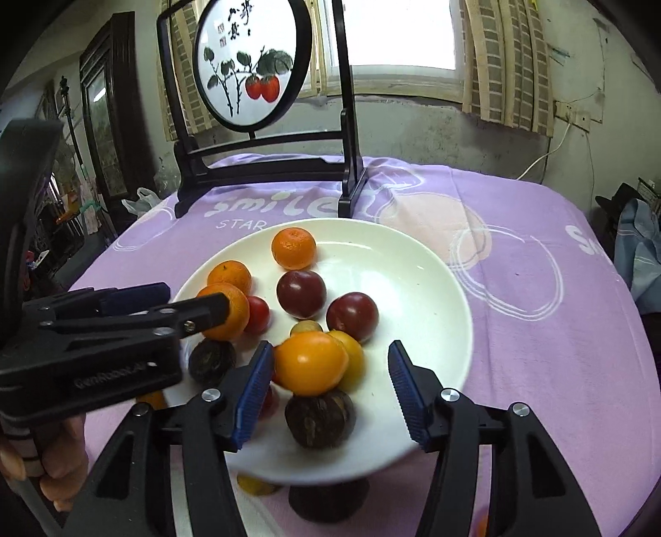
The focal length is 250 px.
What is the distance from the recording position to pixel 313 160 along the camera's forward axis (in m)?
0.38

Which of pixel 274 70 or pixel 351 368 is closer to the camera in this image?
pixel 351 368

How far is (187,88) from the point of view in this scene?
0.74 metres

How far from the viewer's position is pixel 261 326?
0.21 m

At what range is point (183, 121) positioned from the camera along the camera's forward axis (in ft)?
1.22

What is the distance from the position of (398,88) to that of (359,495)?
1.04 m

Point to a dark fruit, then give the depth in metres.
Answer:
(326, 500), 0.104 metres

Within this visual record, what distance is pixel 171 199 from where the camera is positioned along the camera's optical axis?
474 millimetres

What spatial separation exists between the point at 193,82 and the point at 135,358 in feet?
4.09

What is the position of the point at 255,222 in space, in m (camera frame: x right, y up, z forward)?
(-0.109, 0.085, 0.347)

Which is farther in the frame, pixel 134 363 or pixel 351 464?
pixel 351 464

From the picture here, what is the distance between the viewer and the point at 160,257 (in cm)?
32.6

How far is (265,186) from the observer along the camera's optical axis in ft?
1.47

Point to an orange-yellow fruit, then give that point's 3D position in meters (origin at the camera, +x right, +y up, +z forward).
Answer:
(311, 364), at (-0.010, -0.042, 0.125)

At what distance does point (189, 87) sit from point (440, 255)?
121.0 cm

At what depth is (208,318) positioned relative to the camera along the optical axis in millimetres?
115

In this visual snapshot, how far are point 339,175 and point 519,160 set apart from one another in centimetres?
84.5

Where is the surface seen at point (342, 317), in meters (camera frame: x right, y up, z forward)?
(0.008, -0.025, 0.176)

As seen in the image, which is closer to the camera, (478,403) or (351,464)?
(351,464)
